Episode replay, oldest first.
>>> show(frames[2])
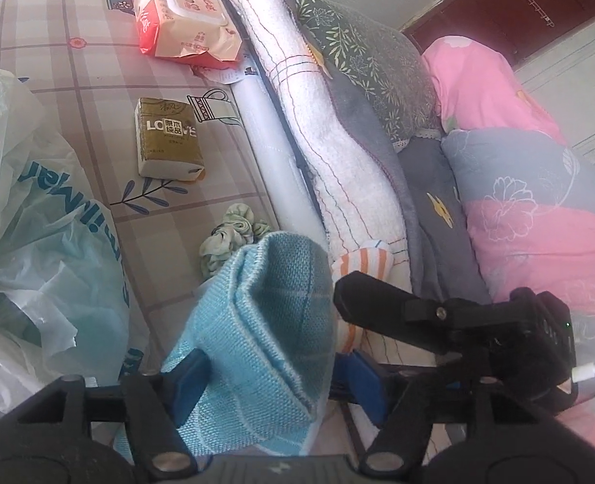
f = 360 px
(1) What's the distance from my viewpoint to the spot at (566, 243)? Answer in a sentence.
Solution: The distance from the camera to the spot at (566, 243) comes out to 47.5 cm.
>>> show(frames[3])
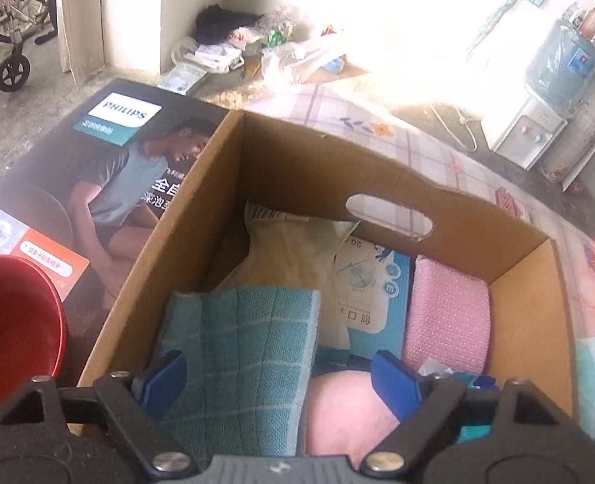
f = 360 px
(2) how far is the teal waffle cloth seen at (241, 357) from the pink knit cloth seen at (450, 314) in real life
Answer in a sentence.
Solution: The pink knit cloth seen at (450, 314) and the teal waffle cloth seen at (241, 357) sit about 18.1 cm from each other.
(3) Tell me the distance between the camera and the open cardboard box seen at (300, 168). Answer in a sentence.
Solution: From the look of it, the open cardboard box seen at (300, 168) is 28.0 cm from the camera.
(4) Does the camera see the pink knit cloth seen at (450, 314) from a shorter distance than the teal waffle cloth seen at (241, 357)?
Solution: no
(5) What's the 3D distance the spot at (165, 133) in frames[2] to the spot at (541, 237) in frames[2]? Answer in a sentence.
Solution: The spot at (165, 133) in frames[2] and the spot at (541, 237) in frames[2] are 56.8 cm apart.
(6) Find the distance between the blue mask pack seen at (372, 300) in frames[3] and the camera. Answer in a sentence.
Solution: The photo places the blue mask pack seen at (372, 300) in frames[3] at a depth of 29.1 cm.
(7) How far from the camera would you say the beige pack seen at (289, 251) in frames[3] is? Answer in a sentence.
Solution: The beige pack seen at (289, 251) in frames[3] has a depth from the camera of 27.0 cm.
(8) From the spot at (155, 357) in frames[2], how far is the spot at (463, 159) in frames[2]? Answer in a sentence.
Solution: The segment joining the spot at (155, 357) in frames[2] and the spot at (463, 159) in frames[2] has a length of 66.9 cm.
